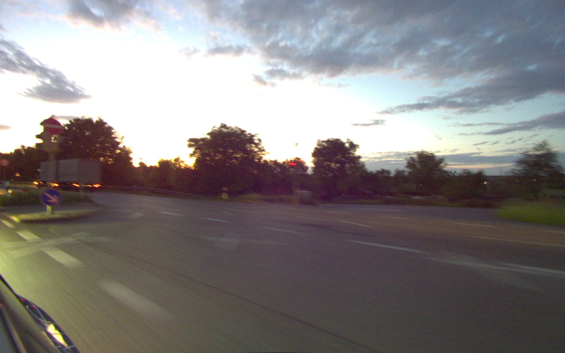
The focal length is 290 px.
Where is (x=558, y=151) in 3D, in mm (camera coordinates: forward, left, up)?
(53645, -51306, 4230)

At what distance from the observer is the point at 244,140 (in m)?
28.2

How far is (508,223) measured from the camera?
1201 cm

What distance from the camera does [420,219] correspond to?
42.4 ft

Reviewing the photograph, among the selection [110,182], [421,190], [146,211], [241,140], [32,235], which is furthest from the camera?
[421,190]

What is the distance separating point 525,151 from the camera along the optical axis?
182ft

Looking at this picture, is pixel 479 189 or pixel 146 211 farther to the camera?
pixel 479 189

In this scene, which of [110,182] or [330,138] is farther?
[330,138]

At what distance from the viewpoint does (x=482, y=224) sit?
11.8 metres

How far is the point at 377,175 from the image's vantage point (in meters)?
66.9

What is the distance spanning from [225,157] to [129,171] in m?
34.8

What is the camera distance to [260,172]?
170 ft

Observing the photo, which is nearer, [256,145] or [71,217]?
[71,217]

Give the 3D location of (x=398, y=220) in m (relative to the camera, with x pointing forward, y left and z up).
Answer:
(12.45, -5.09, -1.86)

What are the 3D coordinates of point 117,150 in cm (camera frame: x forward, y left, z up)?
(5199, 2845, 432)

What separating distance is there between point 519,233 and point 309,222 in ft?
21.9

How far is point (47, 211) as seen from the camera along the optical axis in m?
12.6

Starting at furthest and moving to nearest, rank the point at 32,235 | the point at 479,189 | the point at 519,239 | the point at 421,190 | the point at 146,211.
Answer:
the point at 421,190
the point at 479,189
the point at 146,211
the point at 519,239
the point at 32,235

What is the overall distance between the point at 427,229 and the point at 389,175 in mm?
61397

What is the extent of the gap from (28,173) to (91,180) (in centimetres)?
5936

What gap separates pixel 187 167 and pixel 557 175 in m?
59.4

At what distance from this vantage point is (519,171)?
53.8m

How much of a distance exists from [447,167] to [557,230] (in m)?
58.1
